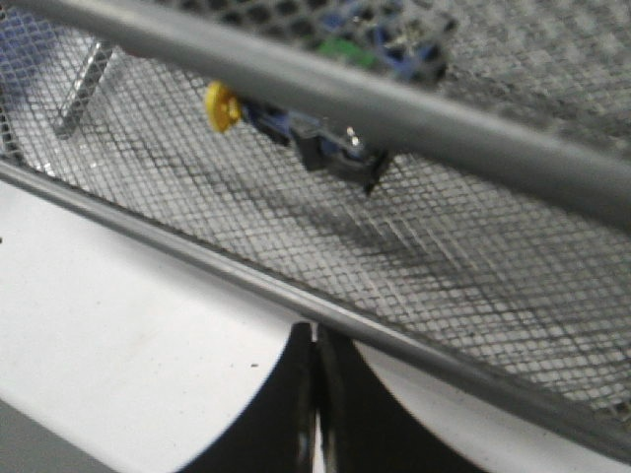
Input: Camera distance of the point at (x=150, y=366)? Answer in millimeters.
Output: 212 millimeters or so.
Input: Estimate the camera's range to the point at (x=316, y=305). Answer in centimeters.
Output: The depth is 14.4 centimeters.
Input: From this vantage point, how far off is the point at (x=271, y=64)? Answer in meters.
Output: Estimated at 0.058 meters.
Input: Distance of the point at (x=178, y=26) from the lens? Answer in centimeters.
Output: Depth: 6.1 centimeters.
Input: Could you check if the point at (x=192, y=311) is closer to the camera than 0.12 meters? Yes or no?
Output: No.
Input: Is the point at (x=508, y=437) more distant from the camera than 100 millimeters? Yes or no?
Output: Yes.
